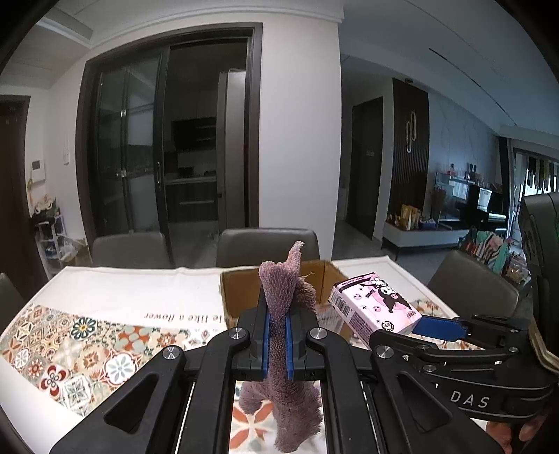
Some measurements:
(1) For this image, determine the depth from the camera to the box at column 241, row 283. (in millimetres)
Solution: 421 millimetres.
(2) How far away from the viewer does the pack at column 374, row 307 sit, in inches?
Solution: 5.9 inches.
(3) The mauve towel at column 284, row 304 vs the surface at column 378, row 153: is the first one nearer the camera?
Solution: Yes.
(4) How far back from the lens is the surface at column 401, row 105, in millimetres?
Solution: 1959 millimetres.
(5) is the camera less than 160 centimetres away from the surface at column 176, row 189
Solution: No.
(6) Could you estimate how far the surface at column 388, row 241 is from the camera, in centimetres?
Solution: 248.2 centimetres.
